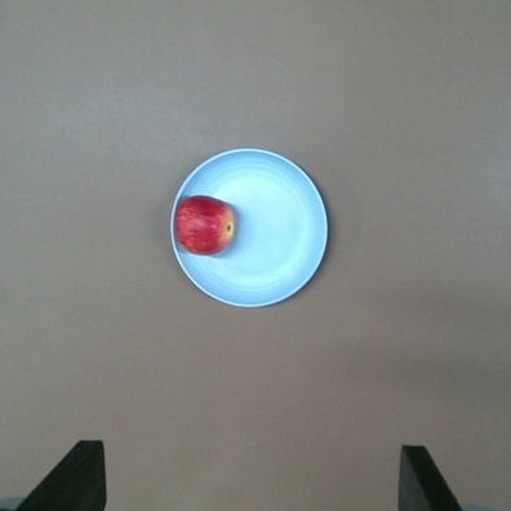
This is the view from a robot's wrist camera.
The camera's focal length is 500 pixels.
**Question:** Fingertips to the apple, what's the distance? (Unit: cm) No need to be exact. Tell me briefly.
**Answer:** From the fingertips, the distance to the apple comes to 45 centimetres.

